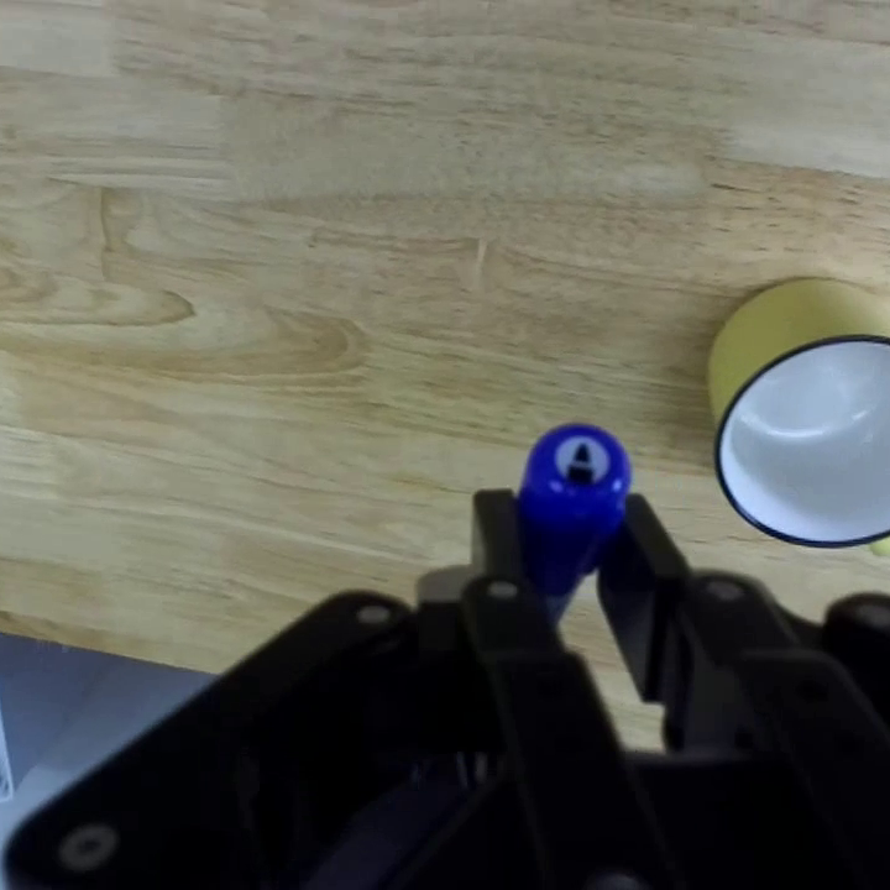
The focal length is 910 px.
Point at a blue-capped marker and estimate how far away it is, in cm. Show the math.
Pixel: (576, 471)
Edges: (518, 506), (610, 533)
Size in pixels = sqrt((610 - 518)^2 + (533 - 506)^2) = 96 px
Real size: about 1.6 cm
Distance from the camera = focal length * real size / size in pixels = 910 * 1.6 / 96 = 15.2 cm
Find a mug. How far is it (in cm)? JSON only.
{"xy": [839, 406], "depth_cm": 42.2}
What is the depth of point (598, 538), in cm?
15.3
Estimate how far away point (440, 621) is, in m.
0.128
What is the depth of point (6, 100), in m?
0.442
